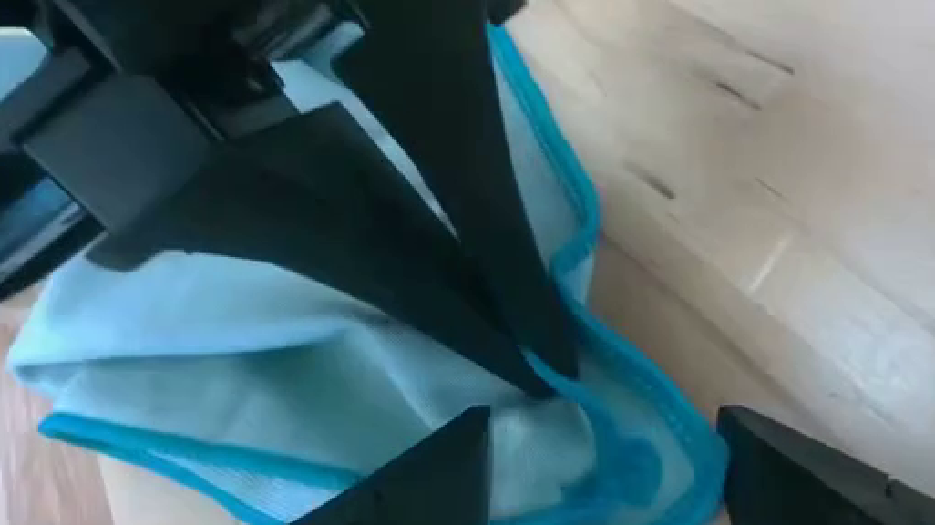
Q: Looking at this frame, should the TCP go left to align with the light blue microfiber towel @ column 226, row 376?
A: yes
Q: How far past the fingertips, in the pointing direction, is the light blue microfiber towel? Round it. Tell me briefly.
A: Approx. 4 centimeters.
